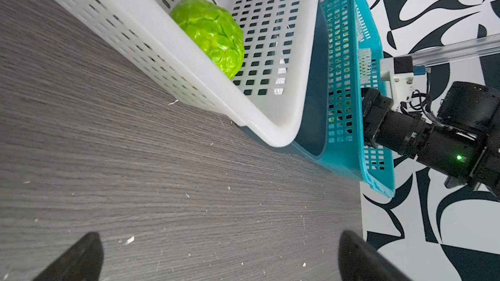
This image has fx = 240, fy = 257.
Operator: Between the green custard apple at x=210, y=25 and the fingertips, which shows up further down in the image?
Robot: the fingertips
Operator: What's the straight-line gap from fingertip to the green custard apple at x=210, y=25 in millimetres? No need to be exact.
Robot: 138
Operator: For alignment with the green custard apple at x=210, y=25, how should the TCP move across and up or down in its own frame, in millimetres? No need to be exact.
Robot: 3 to the left / 58 up
